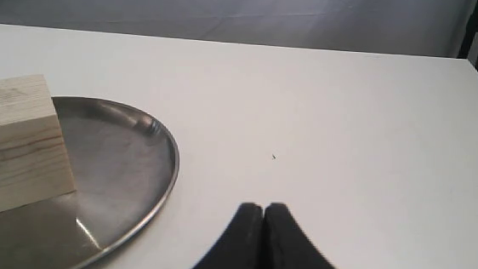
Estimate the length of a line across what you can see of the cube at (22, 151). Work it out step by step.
Actual size ≈ 10.8 cm
Opposite edges: (11, 79), (31, 203)
Apparent size = √((31 - 11)² + (203 - 79)²) = 126 px
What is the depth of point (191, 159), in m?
0.424
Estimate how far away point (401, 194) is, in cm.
40.1
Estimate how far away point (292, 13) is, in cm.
109.0
